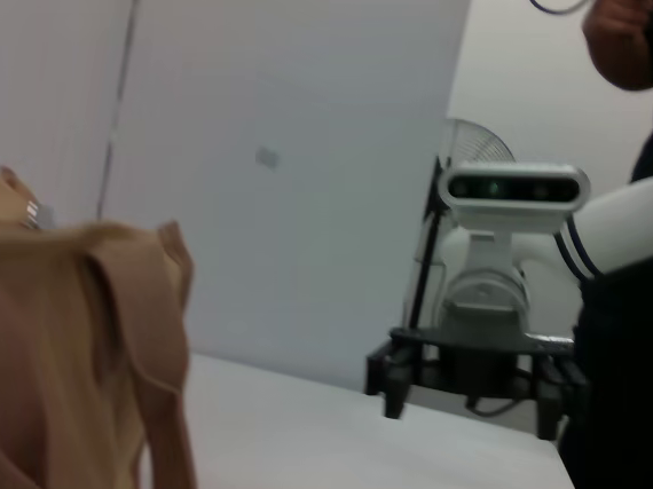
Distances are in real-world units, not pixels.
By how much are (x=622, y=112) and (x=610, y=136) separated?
3.14 inches

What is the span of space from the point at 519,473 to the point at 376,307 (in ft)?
0.928

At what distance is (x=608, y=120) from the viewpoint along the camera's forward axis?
2.159 meters

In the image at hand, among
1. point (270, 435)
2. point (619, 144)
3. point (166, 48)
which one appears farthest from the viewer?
point (619, 144)

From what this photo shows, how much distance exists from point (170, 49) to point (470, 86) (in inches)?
55.75

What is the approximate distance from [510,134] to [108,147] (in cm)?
153.5

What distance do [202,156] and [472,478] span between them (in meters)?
0.521

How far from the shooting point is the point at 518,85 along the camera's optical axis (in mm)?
2149

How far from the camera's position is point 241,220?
0.939 metres

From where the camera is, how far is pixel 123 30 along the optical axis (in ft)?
2.922

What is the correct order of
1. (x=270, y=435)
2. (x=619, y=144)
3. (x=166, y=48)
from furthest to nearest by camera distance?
(x=619, y=144) > (x=166, y=48) > (x=270, y=435)

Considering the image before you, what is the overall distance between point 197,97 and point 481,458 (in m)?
0.568

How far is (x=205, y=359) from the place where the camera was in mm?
947

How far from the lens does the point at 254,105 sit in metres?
0.921

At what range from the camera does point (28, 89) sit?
2.395 ft

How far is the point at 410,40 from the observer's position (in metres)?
0.903

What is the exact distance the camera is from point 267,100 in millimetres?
919

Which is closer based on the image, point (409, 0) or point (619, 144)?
point (409, 0)

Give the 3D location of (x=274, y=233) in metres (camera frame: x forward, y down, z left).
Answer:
(0.940, -0.015, 0.070)

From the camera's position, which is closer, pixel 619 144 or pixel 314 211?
pixel 314 211

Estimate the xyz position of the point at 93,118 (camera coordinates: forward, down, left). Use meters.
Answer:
(0.856, -0.154, 0.284)

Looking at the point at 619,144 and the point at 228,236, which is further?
the point at 619,144

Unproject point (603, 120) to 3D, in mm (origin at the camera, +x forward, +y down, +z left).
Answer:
(2159, -378, -844)
